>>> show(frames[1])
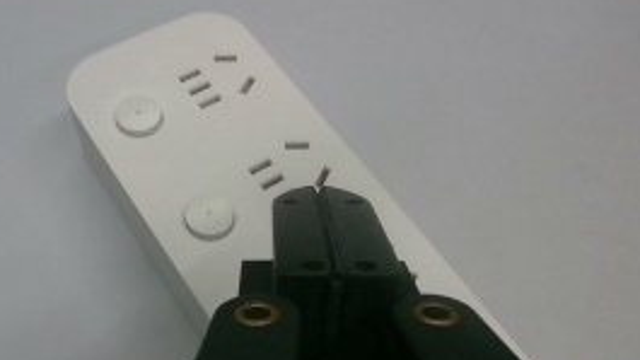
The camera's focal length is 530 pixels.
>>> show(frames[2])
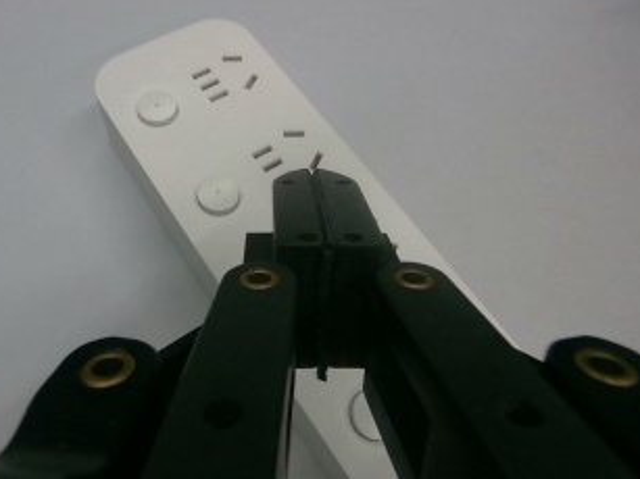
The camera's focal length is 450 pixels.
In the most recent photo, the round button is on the left.
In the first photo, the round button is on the left.
